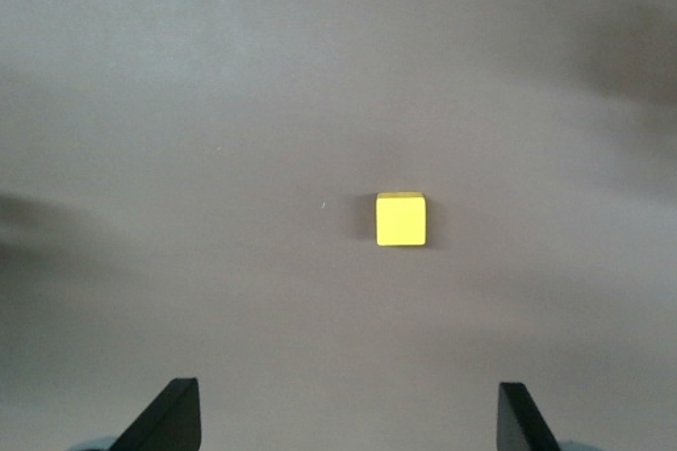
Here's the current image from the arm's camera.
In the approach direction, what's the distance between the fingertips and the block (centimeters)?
35.8

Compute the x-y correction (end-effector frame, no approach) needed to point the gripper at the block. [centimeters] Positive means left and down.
-2.7, -0.8

